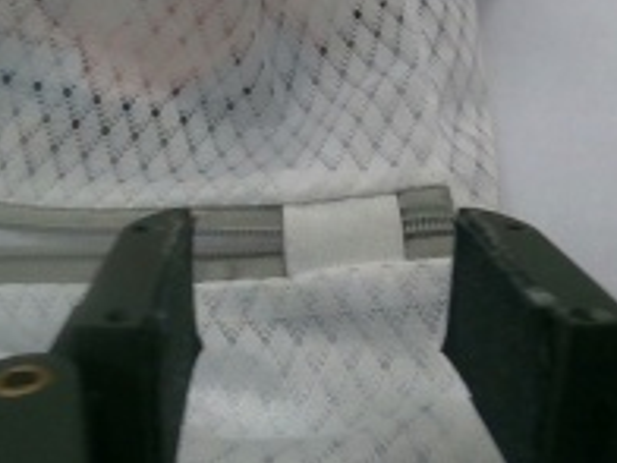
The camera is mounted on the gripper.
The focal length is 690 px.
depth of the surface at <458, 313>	10 cm.
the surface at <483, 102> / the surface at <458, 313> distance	9 cm.
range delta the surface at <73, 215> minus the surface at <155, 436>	9 cm.
